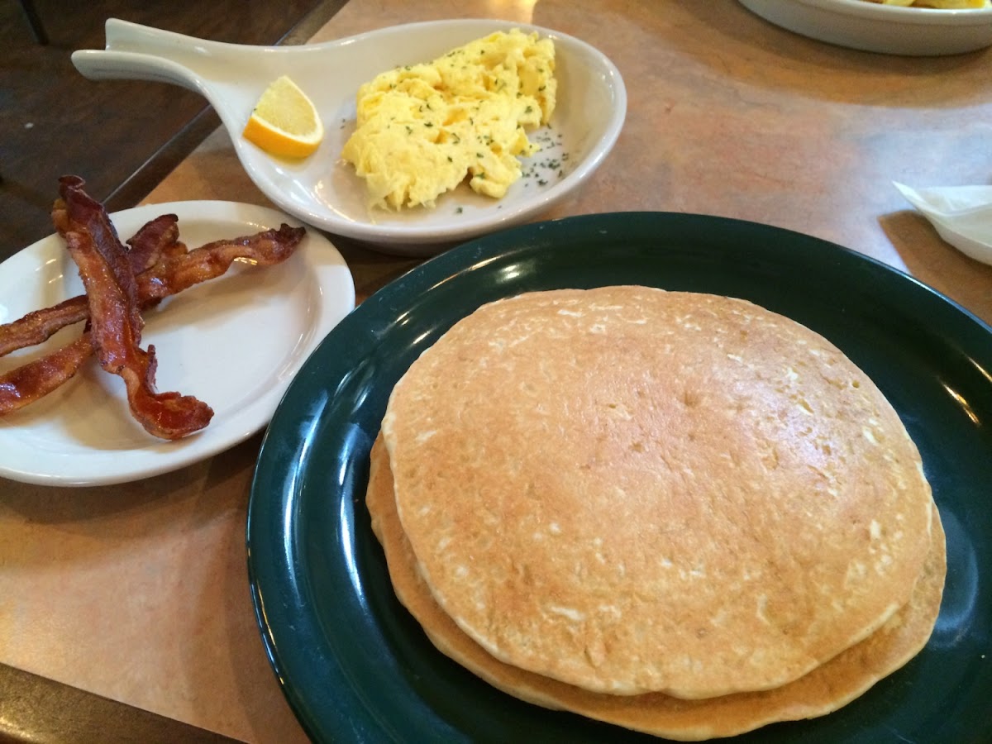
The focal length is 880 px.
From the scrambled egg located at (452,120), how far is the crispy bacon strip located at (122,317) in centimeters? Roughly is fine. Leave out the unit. 20
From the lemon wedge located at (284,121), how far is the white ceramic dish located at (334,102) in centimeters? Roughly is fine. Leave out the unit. 5
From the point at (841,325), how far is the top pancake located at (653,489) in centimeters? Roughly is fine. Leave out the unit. 12
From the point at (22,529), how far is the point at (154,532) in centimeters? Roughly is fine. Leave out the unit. 5
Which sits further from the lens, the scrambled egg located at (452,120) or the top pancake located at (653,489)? scrambled egg
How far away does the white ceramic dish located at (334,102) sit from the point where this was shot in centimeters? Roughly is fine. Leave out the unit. 49
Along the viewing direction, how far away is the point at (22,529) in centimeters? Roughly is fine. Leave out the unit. 33
